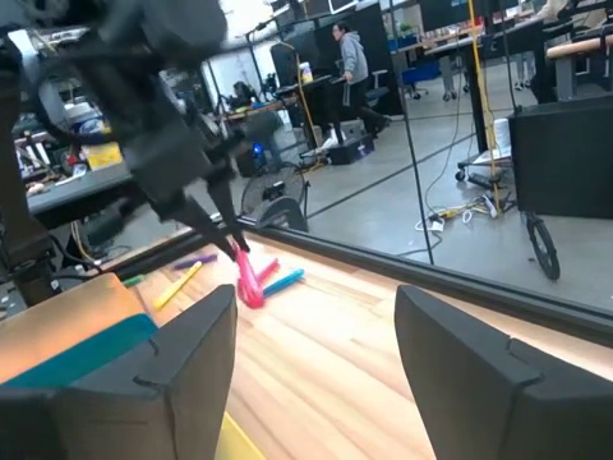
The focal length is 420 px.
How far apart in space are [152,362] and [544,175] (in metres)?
2.40

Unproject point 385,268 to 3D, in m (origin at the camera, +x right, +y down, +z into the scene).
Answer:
(0.094, 0.047, 0.509)

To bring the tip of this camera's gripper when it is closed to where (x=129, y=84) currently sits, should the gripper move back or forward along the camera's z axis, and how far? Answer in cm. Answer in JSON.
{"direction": "forward", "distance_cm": 18.6}

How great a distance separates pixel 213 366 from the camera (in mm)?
79

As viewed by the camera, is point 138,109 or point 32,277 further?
point 32,277

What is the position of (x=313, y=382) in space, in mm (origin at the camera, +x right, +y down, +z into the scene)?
(6, 134, 363)

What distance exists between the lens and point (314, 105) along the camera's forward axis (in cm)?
453.9

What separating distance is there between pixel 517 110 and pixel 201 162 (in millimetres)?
2341

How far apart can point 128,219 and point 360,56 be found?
14.072ft

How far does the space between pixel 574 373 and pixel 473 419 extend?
18 mm

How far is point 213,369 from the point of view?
79 millimetres

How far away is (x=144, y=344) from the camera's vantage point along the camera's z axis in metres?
0.07

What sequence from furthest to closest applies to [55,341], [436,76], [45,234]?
1. [436,76]
2. [45,234]
3. [55,341]

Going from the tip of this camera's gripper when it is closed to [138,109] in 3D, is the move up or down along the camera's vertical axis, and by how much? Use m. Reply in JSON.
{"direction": "up", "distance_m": 0.109}

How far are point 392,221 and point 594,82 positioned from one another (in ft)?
4.51

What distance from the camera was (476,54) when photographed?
101.08 inches

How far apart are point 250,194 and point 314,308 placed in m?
2.54

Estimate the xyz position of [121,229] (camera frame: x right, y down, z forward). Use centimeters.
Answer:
(-14.8, -0.1, 32.1)

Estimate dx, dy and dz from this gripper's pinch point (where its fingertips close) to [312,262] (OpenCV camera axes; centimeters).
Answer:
(0.4, 2.7, 48.3)

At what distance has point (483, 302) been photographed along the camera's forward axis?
40.5cm

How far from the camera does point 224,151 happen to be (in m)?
0.32

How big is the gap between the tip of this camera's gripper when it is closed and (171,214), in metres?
0.25

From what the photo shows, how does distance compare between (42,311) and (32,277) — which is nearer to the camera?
(42,311)

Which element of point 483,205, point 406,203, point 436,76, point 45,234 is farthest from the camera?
point 436,76

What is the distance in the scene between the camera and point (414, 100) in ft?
16.89

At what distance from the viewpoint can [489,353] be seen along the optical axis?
0.07 metres

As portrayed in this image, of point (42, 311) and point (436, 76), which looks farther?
point (436, 76)
